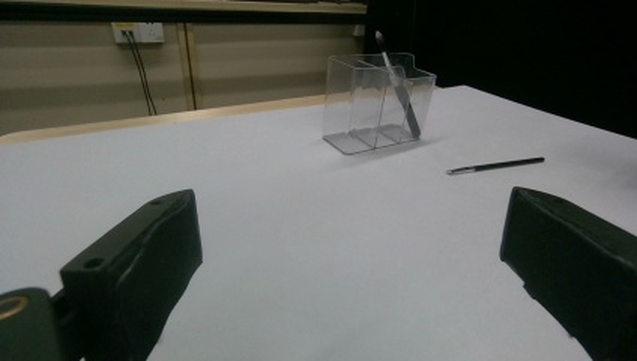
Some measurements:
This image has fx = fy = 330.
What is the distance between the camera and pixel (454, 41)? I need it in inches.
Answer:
It's 47.0 inches away.
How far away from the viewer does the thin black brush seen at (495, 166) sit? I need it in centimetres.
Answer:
It's roughly 38.1 centimetres from the lens.
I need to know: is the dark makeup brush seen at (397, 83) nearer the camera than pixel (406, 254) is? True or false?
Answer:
False.
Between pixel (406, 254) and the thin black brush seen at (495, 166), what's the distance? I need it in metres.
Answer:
0.207 metres
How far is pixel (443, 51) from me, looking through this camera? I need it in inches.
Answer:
I'd estimate 49.2 inches.
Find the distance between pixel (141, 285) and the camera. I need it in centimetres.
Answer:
Depth: 6.4 centimetres.
